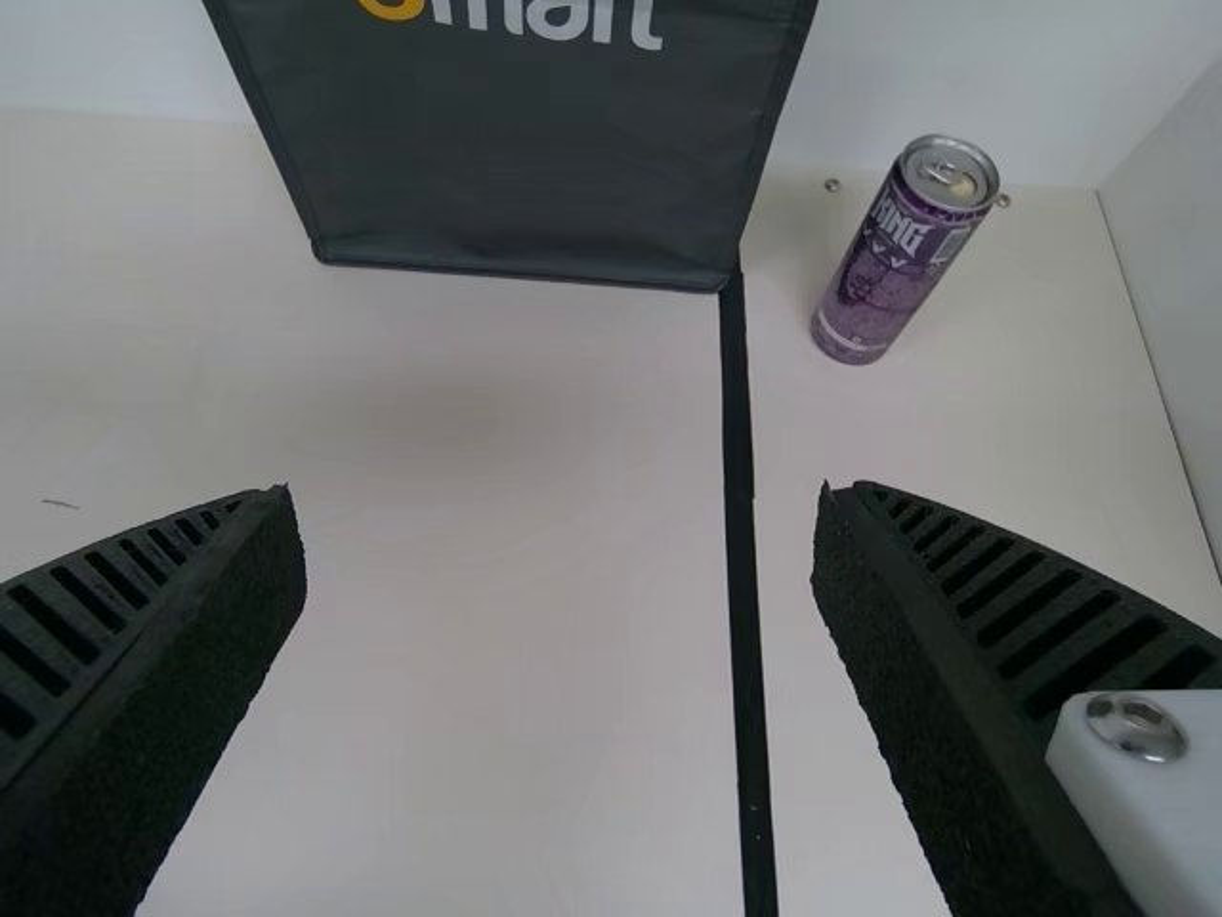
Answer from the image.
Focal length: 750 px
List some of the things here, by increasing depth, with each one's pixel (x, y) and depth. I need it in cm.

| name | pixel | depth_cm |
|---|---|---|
| purple beverage can | [940, 190] | 40.5 |
| dark gray fabric box | [627, 142] | 43.4 |

